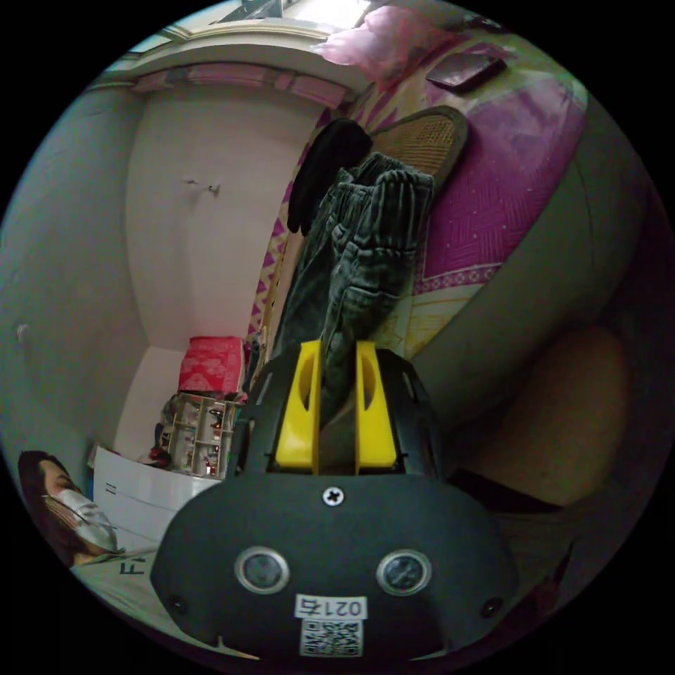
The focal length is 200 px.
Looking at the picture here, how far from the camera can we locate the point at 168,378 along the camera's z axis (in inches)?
111.11

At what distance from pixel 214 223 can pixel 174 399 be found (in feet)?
8.95

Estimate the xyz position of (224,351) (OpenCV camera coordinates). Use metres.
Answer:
(-1.971, 0.165, 3.065)

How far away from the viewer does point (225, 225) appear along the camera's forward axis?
1.84 meters

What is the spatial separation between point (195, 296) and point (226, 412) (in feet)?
6.41

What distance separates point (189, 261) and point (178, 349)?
2024 mm

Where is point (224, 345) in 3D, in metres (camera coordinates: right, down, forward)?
(-2.002, 0.059, 3.116)

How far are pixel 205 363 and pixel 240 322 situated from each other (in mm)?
922

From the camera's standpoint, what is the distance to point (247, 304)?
2.77 m

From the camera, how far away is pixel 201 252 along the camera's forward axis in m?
2.00

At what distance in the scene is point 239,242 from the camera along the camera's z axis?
2045mm

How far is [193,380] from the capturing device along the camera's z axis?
2.67 m

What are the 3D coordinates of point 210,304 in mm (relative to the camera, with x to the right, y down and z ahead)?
(-1965, -566, 2620)

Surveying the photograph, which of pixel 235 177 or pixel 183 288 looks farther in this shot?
pixel 183 288

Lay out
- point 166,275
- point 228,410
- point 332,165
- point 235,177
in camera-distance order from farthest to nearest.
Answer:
point 228,410
point 166,275
point 235,177
point 332,165

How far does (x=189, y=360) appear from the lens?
278.6 cm

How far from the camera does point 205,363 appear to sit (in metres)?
2.87

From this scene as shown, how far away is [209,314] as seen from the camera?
2745mm

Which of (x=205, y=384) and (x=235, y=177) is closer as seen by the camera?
(x=235, y=177)

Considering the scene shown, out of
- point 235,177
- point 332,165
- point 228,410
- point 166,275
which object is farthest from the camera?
point 228,410

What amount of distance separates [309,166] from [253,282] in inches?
95.16

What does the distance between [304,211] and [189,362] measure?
11.116ft

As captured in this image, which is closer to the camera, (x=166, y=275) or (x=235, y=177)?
(x=235, y=177)
